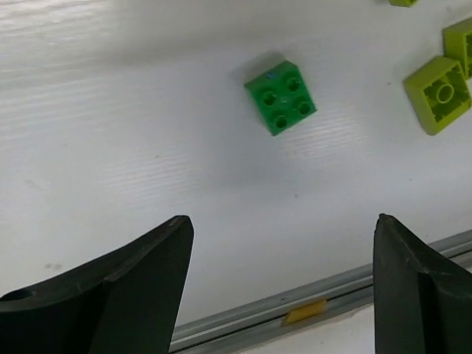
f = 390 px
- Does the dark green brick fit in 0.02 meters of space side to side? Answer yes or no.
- No
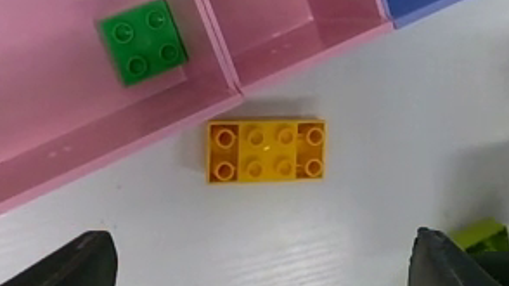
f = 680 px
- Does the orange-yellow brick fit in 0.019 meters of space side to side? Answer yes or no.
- No
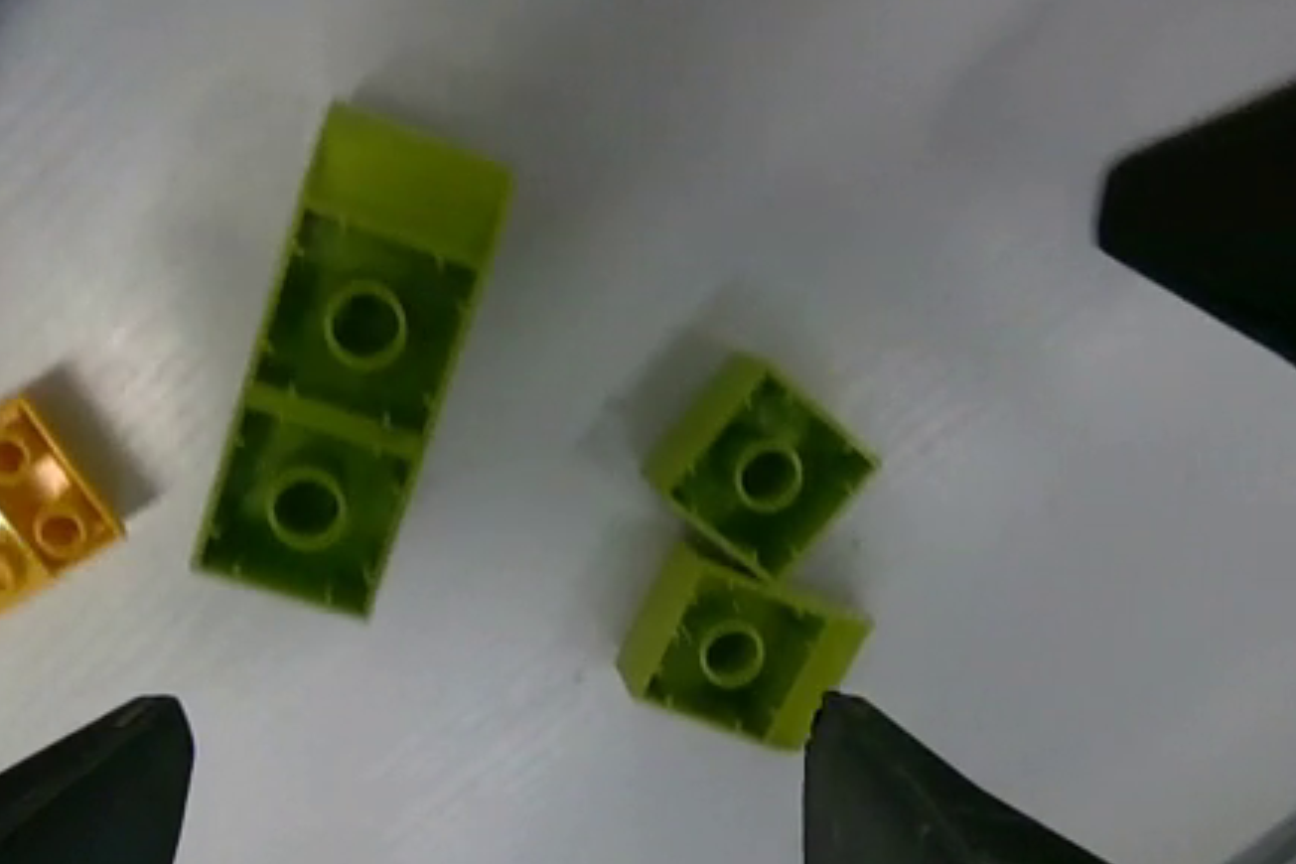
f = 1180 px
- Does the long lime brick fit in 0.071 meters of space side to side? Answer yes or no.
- Yes
